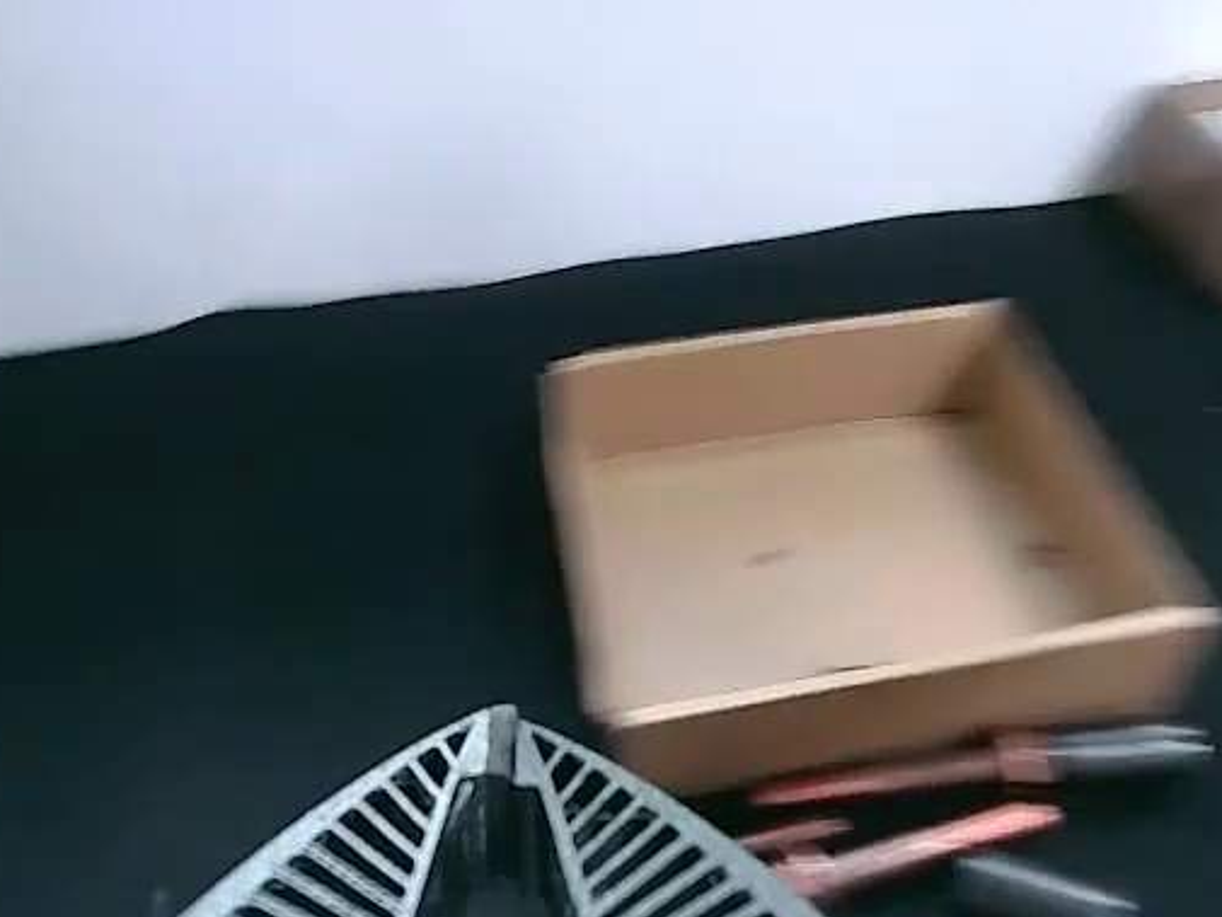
1. What's the actual width across the cardboard box at (x=855, y=538)?
A) 166 millimetres B) 112 millimetres C) 360 millimetres D) 244 millimetres
A
2. Please report the distance between the lens and the cardboard box at (x=855, y=538).
A) 202 millimetres B) 355 millimetres C) 115 millimetres D) 66 millimetres
B
